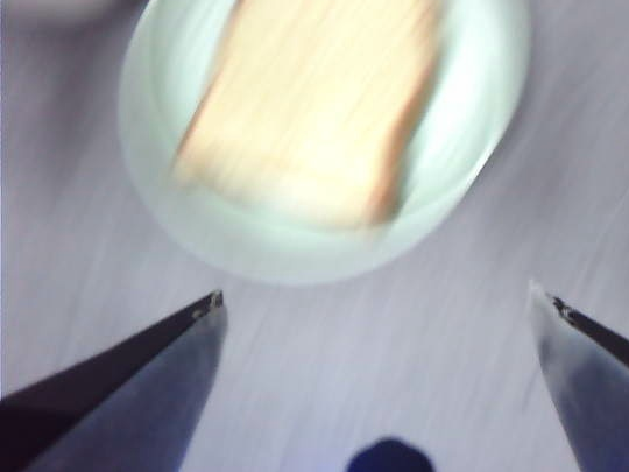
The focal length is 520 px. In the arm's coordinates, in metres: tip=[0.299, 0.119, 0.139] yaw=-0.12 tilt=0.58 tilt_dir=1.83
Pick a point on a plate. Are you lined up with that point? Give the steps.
Plate: at (489, 148)
Where the gripper would land: (441, 299)
Error right in the picture ≈ 0.026 m
Error up in the picture ≈ 0.067 m
Picture right, in the arm's axes = (cos(yaw), sin(yaw)) = (cos(-0.12), sin(-0.12)) = (0.993, -0.120)
Picture up, in the arm's axes = (-sin(yaw), cos(yaw)) = (0.120, 0.993)
Move = error right · picture right + error up · picture up = 0.026 · (0.993, -0.120) + 0.067 · (0.120, 0.993) = (0.034, 0.063) m
New position = tip + move = (0.299, 0.119) + (0.034, 0.063) = (0.333, 0.182) m
Length of the move = √(0.034² + 0.063²) = 0.072 m
Lined up (within 0.02 m)? 0.072 ≥ 0.02, so no
